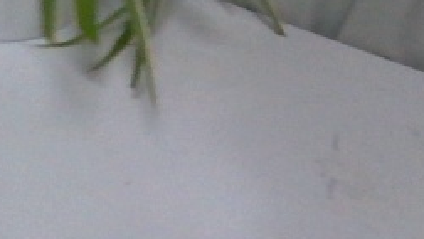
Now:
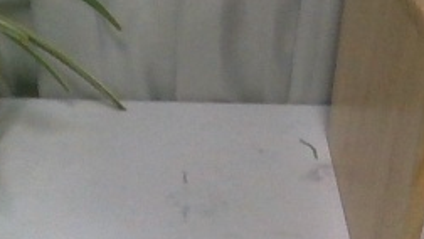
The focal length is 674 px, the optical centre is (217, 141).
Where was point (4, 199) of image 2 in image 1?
[153, 110]
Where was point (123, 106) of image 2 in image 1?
[283, 31]
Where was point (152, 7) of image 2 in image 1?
out of view
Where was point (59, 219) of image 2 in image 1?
[205, 154]
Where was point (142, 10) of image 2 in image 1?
out of view
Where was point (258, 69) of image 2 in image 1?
out of view
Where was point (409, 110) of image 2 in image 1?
out of view
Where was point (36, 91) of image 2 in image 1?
out of view
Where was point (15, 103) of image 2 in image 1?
out of view
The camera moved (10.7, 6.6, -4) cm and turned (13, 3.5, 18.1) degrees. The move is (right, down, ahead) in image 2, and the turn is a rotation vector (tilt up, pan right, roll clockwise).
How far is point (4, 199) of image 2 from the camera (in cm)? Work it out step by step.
Match in image 1: (153, 110)
Lens distortion: small
Without the rotation = (153, 110) rotated by (-13, -3.5, -18.1) degrees = (128, 291)
Parallax in x = 128 - 4 = 124 px
Pixels from centre = 128 - 217 = -89 px
Depth = (focal length * move right - pixels from centre * move ahead) / parallax = (674 * 10.7 - (-89) * (-4)) / 124 = (7211.8 - 356) / 124 = 6855.8 / 124 = 55.3 cm
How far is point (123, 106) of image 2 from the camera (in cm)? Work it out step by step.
Match in image 1: (283, 31)
Lens distortion: small
Without the rotation = (283, 31) rotated by (-13, -3.5, -18.1) degrees = (229, 174)
Parallax in x = 229 - 123 = 106 px
Pixels from centre = 229 - 217 = 12 px
Depth = (focal length * move right - pixels from centre * move ahead) / parallax = (674 * 10.7 - 12 * (-4)) / 106 = (7211.8 - (-48)) / 106 = 7259.8 / 106 = 68.5 cm
